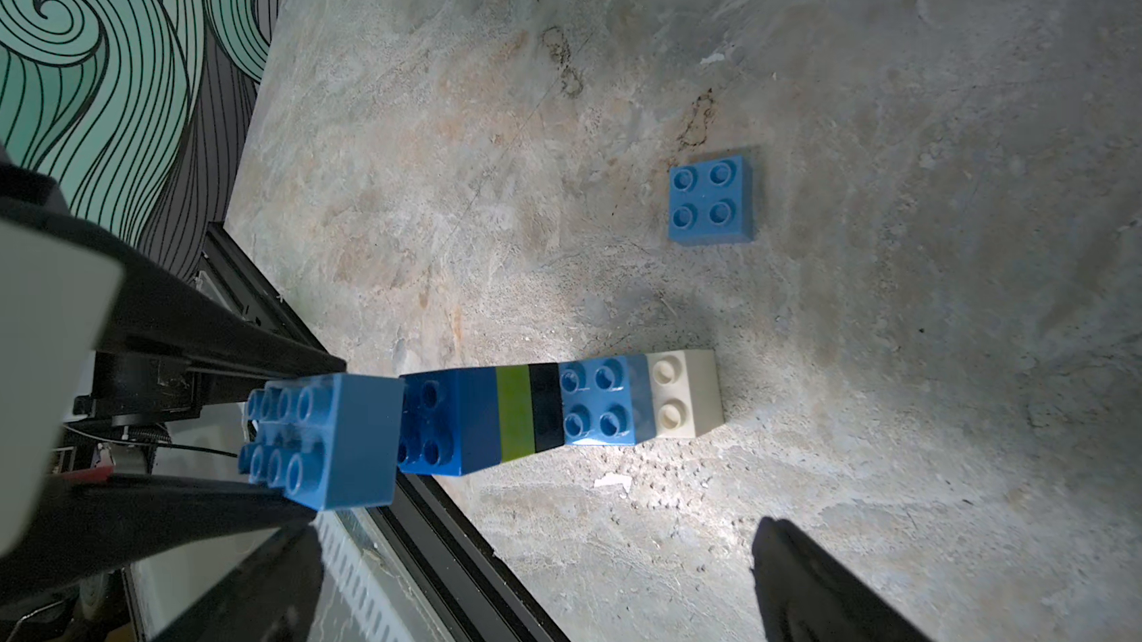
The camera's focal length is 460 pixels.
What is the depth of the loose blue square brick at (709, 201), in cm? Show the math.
True size ≈ 3.4 cm
Edge pixels: (708, 160), (711, 243)
Apparent size = √((711 - 708)² + (243 - 160)²) = 83 px
Distance = focal length × true size / apparent size = 460 × 3.4 / 83 = 18.8 cm
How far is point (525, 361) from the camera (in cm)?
26.9
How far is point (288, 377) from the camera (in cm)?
14.5
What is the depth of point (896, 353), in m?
0.17
